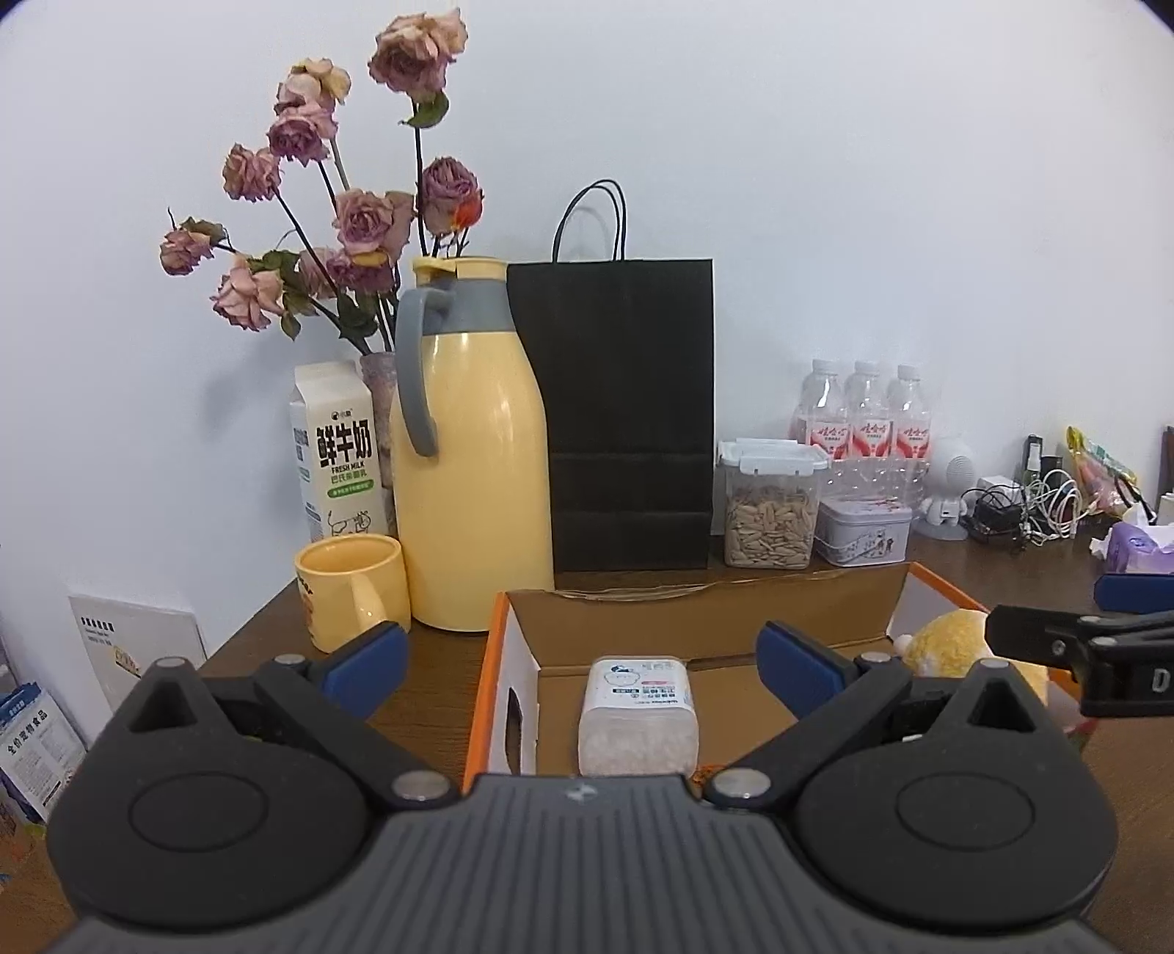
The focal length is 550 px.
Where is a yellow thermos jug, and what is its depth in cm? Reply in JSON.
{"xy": [469, 470], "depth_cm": 42.5}
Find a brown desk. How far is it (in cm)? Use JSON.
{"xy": [439, 661], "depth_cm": 41.2}
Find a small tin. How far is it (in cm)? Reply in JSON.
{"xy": [863, 533], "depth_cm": 55.9}
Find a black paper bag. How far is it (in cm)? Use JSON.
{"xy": [624, 419], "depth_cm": 56.2}
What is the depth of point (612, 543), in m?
0.588
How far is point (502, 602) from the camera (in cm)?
35.7
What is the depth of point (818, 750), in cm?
6.6
